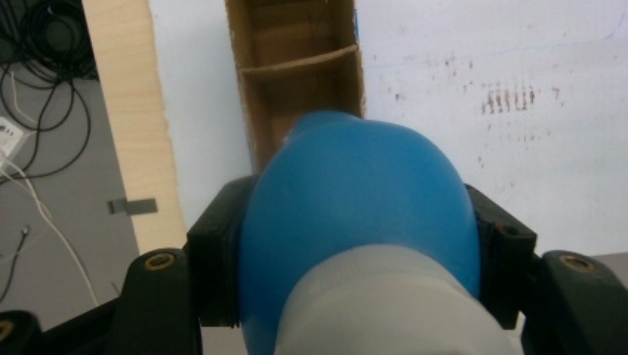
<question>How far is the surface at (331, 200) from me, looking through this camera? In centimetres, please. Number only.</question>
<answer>7.1</answer>
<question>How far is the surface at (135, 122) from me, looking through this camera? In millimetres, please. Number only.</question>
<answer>444</answer>
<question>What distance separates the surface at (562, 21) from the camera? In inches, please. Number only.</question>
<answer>16.8</answer>
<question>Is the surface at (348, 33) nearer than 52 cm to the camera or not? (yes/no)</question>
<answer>Yes.</answer>
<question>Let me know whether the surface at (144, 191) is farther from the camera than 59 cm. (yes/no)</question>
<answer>No.</answer>
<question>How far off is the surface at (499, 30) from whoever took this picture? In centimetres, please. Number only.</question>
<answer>41.6</answer>
